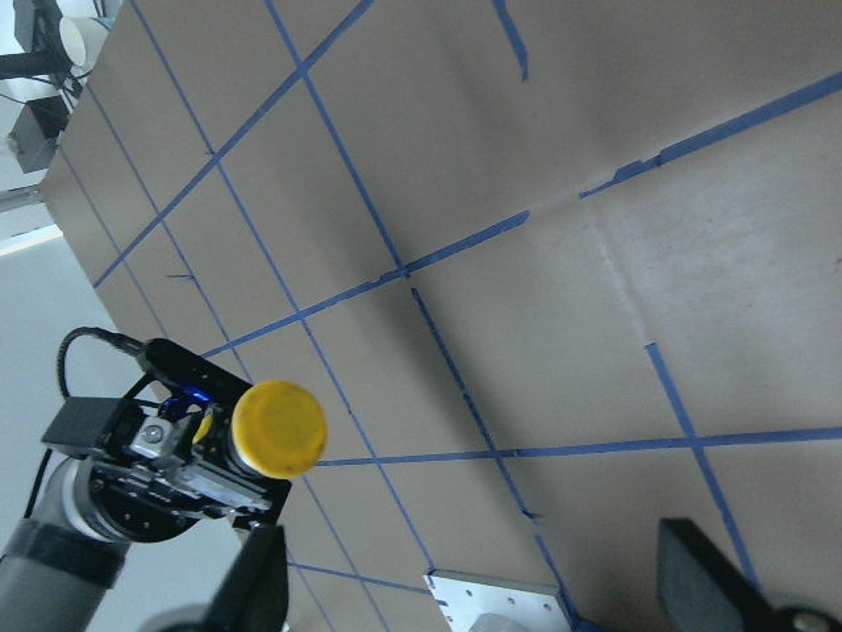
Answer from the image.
With respect to the fingers, the yellow button seen at (279, 424) is located on the left.
The along-axis distance from the fingertips to the yellow button seen at (279, 424) works out to 183 millimetres.
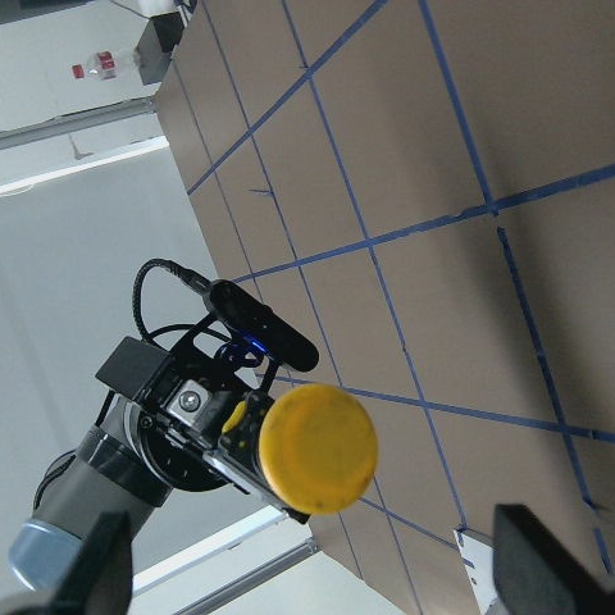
With respect to the fingers, the yellow button seen at (318, 436) is located on the right.
The along-axis distance from the fingertips to the yellow button seen at (318, 436) works out to 105 millimetres.
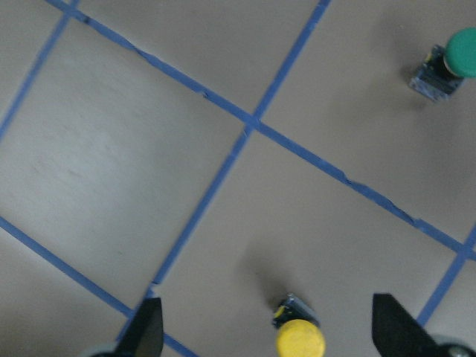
With respect to the fingers, the yellow button is located on the right.
The along-axis distance from the fingertips to the yellow button works out to 110 millimetres.
